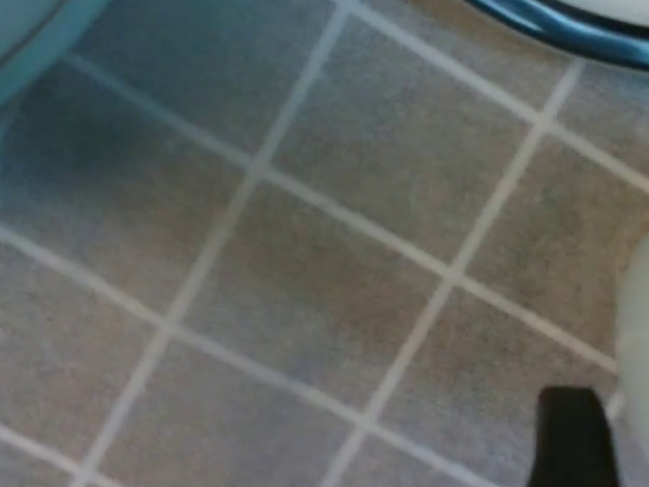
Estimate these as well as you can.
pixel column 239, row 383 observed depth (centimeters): 20.7
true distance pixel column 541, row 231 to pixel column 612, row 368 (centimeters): 3.6
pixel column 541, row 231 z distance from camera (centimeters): 19.8
